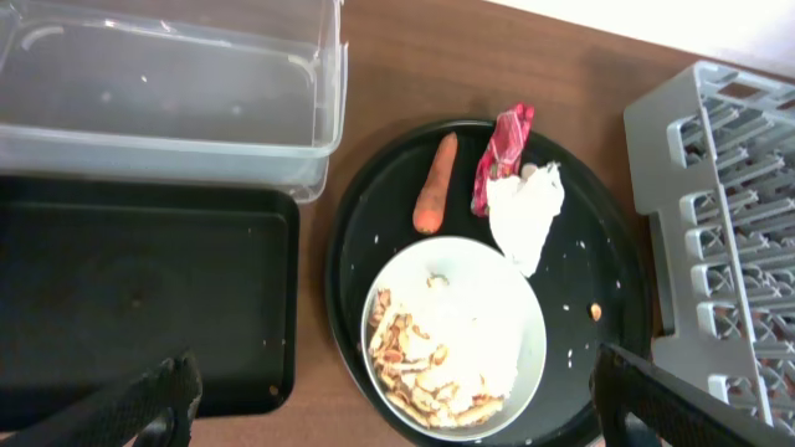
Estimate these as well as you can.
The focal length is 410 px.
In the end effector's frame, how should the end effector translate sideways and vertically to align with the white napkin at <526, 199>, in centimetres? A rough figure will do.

Right 14 centimetres and down 10 centimetres.

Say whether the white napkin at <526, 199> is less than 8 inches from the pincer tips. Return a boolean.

False

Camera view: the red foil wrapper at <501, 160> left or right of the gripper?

Right.

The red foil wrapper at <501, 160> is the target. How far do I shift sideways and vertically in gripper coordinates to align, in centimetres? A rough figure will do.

Right 12 centimetres and down 6 centimetres.

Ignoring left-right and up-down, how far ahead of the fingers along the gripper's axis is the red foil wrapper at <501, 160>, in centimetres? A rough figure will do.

~37 centimetres.

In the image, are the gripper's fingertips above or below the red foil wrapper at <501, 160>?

Below.

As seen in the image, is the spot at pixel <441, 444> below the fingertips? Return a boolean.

True.

